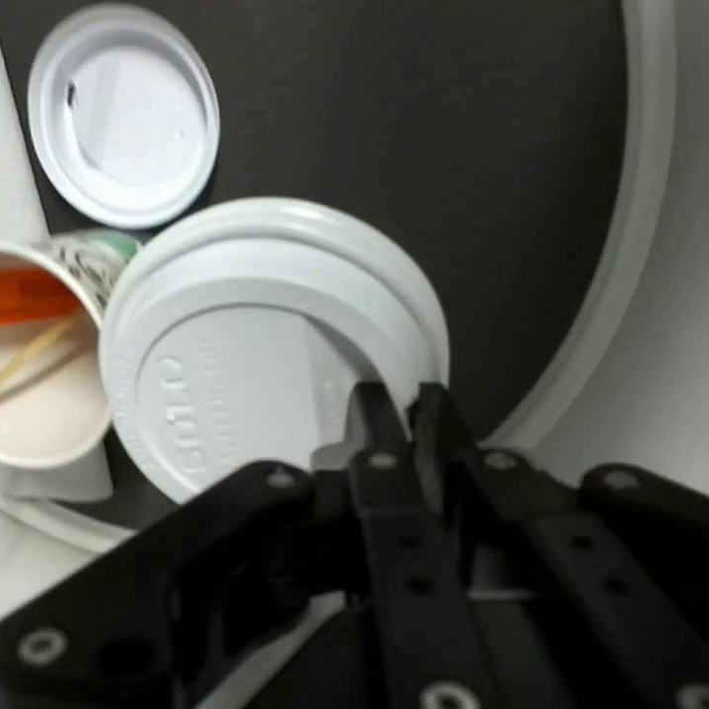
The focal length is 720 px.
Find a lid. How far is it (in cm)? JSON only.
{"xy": [123, 96], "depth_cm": 33.4}
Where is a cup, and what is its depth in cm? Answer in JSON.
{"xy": [27, 444], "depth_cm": 29.5}
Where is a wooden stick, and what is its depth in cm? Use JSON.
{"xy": [44, 341], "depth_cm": 32.3}
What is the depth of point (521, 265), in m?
0.324
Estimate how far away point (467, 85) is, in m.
0.303
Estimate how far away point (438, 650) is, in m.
0.075
